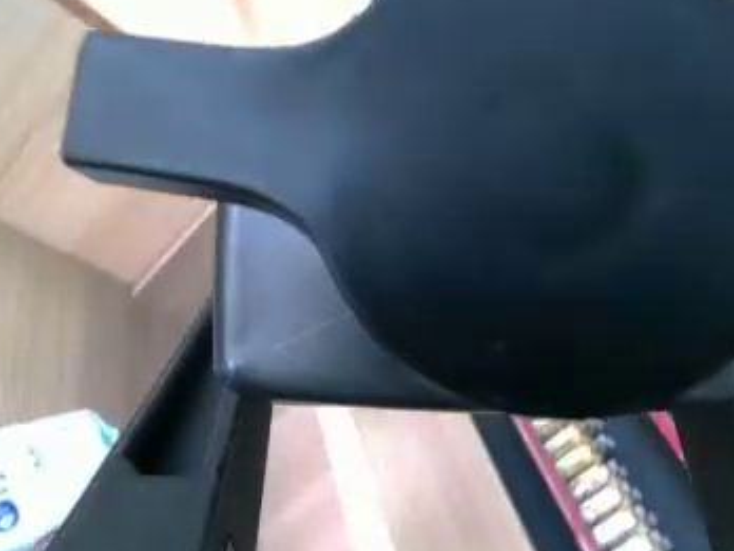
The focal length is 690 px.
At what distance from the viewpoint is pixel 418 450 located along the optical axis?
1.656 feet

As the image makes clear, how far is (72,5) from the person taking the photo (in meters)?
0.660

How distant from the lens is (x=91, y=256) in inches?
32.34

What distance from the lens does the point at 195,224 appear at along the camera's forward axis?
0.818 metres

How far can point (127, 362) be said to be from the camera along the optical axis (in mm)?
759

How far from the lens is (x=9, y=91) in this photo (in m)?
0.696

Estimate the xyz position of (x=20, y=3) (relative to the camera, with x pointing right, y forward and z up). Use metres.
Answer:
(-0.320, 0.652, 0.251)

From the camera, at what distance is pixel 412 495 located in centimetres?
44.8

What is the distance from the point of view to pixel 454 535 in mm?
455

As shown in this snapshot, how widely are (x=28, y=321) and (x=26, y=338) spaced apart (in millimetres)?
24

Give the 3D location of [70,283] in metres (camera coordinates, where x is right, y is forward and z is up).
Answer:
(-0.328, 0.777, -0.010)

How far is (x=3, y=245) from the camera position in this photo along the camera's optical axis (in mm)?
736

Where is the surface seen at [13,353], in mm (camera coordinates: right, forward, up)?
(-326, 645, -73)
